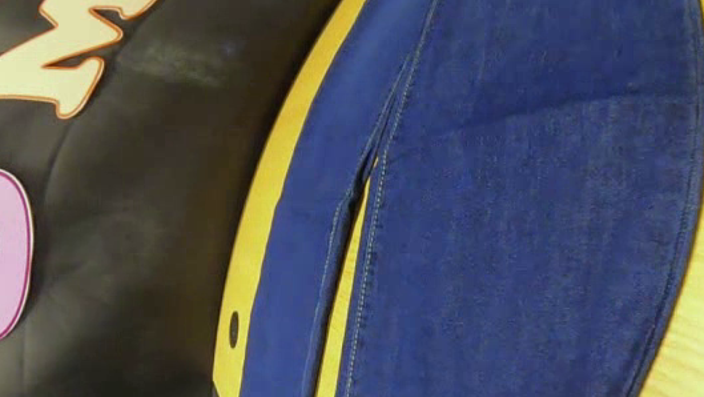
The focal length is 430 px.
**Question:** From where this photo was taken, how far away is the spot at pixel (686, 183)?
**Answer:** Around 10.5 centimetres.

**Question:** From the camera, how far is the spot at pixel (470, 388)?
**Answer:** I'd estimate 15.3 centimetres.

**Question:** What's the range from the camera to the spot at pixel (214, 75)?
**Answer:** I'd estimate 70.1 centimetres.

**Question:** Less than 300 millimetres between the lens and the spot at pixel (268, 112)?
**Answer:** No.

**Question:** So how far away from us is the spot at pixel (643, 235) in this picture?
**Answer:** The depth is 11.2 centimetres.

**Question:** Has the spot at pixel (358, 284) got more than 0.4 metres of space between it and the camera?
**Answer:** No.

